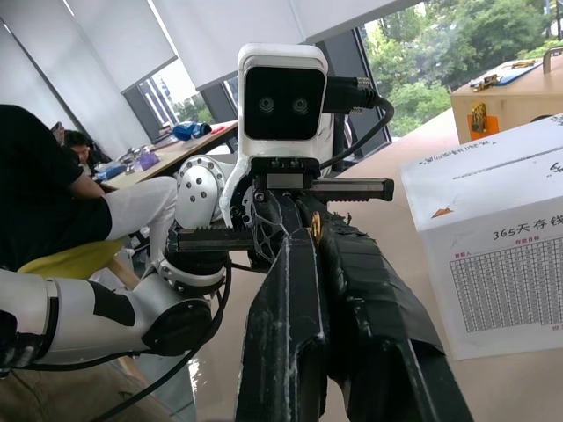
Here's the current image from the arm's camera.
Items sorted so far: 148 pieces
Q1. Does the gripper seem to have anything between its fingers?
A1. There seems to be a small gold-coloured item between the dark fingers, but it's hard to tell what it is.

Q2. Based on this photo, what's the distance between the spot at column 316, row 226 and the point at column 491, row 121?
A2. 17.8 inches.

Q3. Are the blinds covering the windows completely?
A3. No, they are only partly lowered, so greenery outside can be seen.

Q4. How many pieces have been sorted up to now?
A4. So far, 148 pieces have been sorted.

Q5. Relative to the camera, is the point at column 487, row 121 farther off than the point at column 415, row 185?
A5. Yes.

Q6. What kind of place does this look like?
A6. It looks like an indoor office or lab with tables beside large windows.

